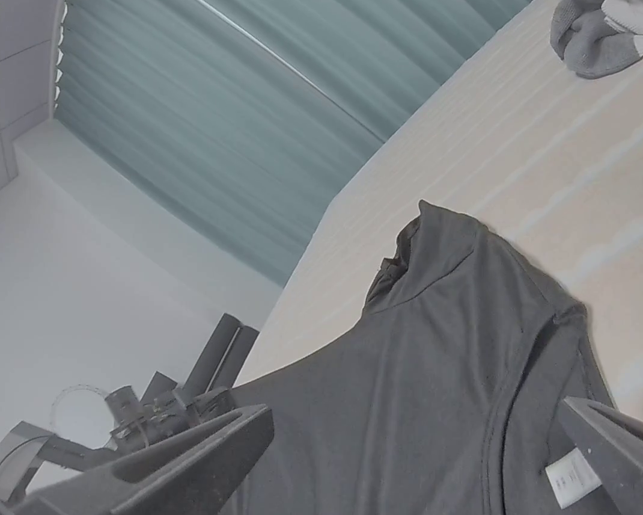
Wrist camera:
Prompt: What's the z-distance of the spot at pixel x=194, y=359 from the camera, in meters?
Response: 2.32

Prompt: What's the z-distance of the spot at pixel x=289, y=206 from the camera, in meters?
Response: 2.19

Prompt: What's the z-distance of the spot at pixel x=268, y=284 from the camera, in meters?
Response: 2.87

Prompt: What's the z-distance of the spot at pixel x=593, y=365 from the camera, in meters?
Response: 0.11

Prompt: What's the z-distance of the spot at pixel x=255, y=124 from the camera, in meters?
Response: 1.85

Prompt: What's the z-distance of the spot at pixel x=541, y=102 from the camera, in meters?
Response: 0.29

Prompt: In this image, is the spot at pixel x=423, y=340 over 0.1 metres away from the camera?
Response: Yes

